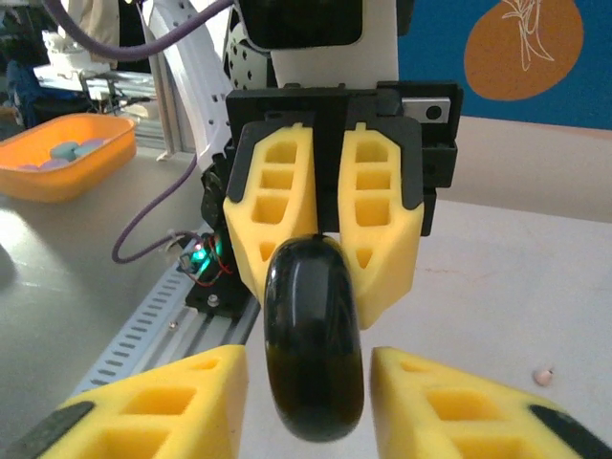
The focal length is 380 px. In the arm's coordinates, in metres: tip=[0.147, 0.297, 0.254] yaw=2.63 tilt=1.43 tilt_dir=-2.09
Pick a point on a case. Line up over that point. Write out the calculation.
Case: pixel (316, 354)
Where the gripper would land: (309, 363)
Gap right in the image ≈ 0.000 m
Gap up in the image ≈ -0.012 m (measured parallel to the ground, though from here the point appears above the landing spot)
Image right, in the arm's axes = (cos(yaw), sin(yaw)) = (cos(2.63), sin(2.63)) = (-0.872, 0.490)
Image up, in the arm's axes = (-sin(yaw), cos(yaw)) = (-0.490, -0.872)
Move = gap right × image right + gap up × image up = 0.000 × (-0.872, 0.490) + (-0.012) × (-0.490, -0.872) = (0.006, 0.010) m
New position = tip + move = (0.147, 0.297) + (0.006, 0.010) = (0.153, 0.307) m
Length of the move = √(0.006² + 0.010²) = 0.012 m
Already lined up (within 0.02 m)? 0.012 < 0.02, so yes
